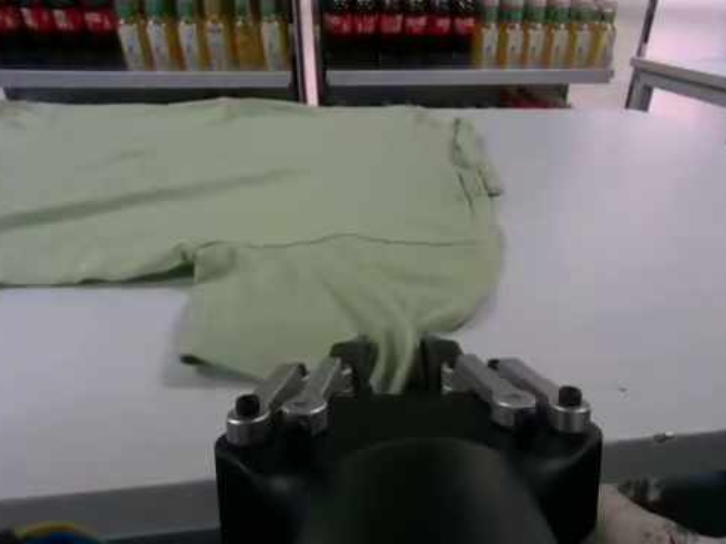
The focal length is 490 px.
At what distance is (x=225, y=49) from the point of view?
4.189 ft

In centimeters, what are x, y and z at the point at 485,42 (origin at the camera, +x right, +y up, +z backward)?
(33.8, 63.0, -131.9)

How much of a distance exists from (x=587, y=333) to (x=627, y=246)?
135 millimetres

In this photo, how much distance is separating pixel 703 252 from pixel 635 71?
122.1 cm

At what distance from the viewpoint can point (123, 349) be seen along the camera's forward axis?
0.937ft

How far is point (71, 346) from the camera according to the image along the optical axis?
0.288 m

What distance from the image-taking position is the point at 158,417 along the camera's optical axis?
242mm

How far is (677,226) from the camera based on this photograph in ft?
1.338

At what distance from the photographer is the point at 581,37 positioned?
134.3cm

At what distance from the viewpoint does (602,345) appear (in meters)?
0.279

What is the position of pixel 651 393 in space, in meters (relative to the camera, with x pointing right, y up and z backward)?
(0.153, -0.065, -0.245)

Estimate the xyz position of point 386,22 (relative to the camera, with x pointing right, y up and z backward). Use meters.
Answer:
(0.064, 0.643, -1.269)

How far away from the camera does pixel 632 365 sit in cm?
26.3

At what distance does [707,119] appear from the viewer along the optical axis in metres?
2.171
